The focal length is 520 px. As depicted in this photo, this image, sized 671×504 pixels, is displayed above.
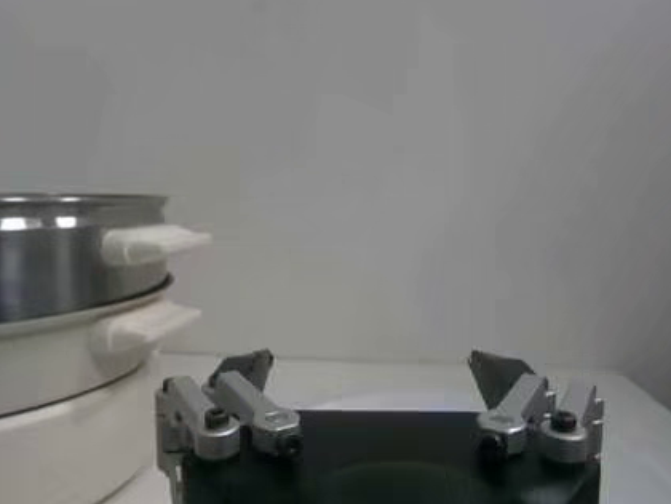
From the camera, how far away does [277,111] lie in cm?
68.0

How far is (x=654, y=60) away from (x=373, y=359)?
0.515 m

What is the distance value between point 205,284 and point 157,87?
0.885 ft

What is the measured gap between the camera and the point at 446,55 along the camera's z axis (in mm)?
648

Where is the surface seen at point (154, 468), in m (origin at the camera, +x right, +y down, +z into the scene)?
(-0.148, 0.176, 0.435)

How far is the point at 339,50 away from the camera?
2.175 ft

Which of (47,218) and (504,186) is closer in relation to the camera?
(47,218)

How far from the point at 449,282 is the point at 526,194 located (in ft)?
0.486

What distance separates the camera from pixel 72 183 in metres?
0.723

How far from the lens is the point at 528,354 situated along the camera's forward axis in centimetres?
68.2

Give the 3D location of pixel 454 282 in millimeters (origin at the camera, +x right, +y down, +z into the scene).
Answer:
(155, 39, 680)

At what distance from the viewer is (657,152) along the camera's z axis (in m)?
0.634

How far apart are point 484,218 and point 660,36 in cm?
30.5

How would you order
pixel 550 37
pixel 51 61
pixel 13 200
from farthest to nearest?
pixel 51 61 > pixel 550 37 > pixel 13 200

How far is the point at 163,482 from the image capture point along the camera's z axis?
416mm

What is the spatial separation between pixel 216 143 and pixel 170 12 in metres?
0.182

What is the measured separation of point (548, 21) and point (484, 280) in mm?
332

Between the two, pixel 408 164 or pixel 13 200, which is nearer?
pixel 13 200

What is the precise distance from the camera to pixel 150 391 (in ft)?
1.390

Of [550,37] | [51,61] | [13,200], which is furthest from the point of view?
[51,61]

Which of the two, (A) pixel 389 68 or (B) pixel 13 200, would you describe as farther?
(A) pixel 389 68

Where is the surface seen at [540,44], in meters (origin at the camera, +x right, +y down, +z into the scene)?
(0.255, -0.258, 0.634)

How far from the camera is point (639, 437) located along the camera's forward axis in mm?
492
